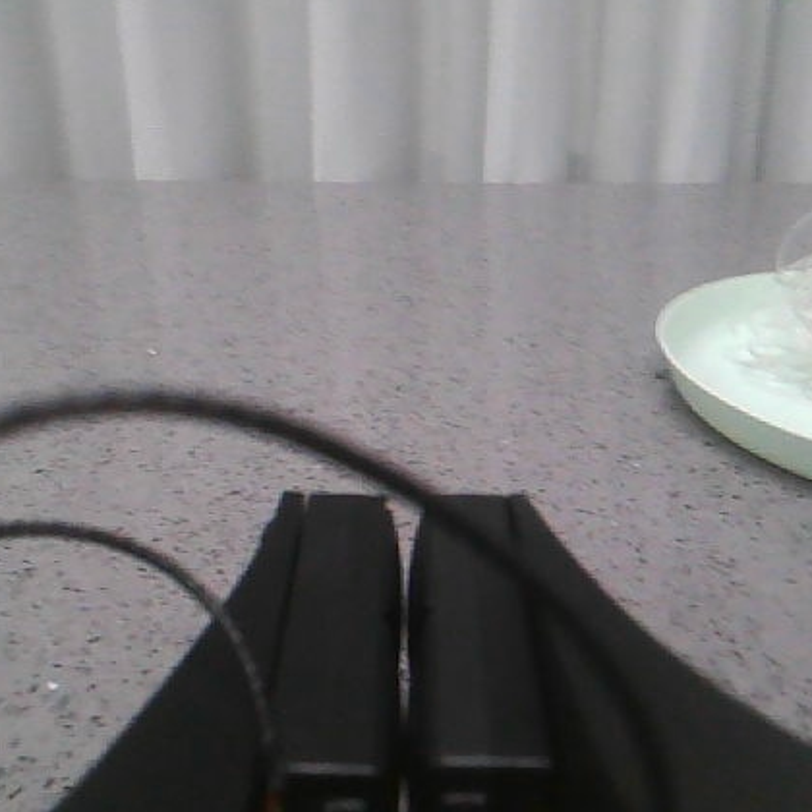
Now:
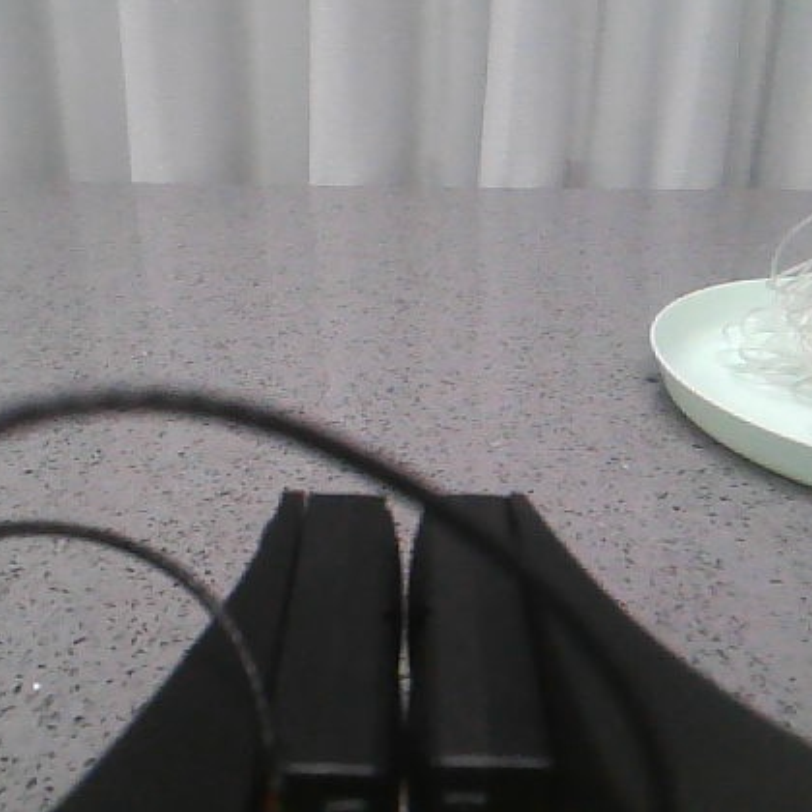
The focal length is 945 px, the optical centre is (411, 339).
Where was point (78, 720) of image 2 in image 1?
[94, 719]
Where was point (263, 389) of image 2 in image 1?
[272, 387]
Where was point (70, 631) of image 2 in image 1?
[85, 630]
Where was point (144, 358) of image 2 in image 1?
[152, 357]
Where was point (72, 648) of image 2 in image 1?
[87, 647]
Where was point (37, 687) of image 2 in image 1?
[53, 686]
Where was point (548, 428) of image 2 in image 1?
[558, 425]
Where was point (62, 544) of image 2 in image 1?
[75, 543]
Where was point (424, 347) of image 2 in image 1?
[432, 344]
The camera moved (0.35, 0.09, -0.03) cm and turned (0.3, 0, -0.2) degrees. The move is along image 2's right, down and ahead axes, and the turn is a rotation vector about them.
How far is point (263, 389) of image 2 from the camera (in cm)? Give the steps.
In image 1: (272, 387)
Lens distortion: small
Without the rotation = (272, 387) rotated by (-0.3, 0, 0.2) degrees = (272, 391)
Parallax in x = 272 - 263 = 9 px, too small to triangulate
Depth ≈ 37.5 cm
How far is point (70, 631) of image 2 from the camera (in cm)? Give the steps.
In image 1: (85, 630)
Lens distortion: small
Without the rotation = (85, 630) rotated by (-0.3, 0, 0.2) degrees = (83, 634)
Parallax in x = 83 - 70 = 13 px
Pixels from centre = 83 - 411 = -328 px
Depth = (focal length · move right - pixels from centre · move ahead) / parallax = (945 · 0.35 - (-328) · (-0.03)) / 13 = (330.75 - 9.84) / 13 = 320.91 / 13 = 24.7 cm
